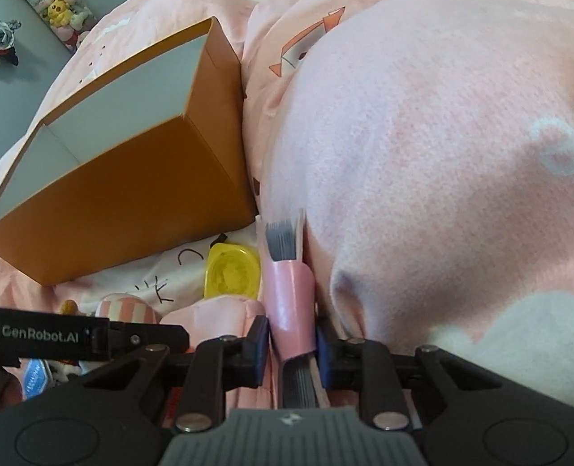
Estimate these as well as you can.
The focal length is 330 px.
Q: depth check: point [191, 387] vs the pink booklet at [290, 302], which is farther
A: The pink booklet at [290, 302].
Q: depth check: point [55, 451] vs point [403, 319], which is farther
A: Point [403, 319].
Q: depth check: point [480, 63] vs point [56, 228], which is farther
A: Point [56, 228].
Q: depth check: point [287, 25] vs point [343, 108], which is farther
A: Point [287, 25].
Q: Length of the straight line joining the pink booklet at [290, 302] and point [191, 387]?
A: 6.0 centimetres.
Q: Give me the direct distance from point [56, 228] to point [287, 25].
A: 29.6 centimetres.
